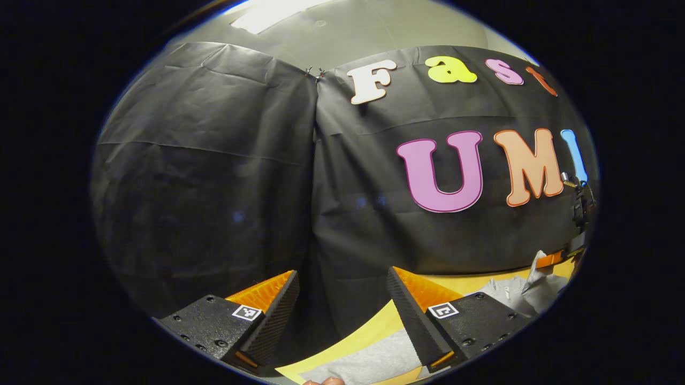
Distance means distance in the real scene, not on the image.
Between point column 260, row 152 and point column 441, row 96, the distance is 78 cm.
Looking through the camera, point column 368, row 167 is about 71 cm away.
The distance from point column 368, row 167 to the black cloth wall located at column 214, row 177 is 58 cm.
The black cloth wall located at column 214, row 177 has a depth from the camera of 37 cm.
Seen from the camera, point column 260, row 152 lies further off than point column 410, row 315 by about 44 cm.
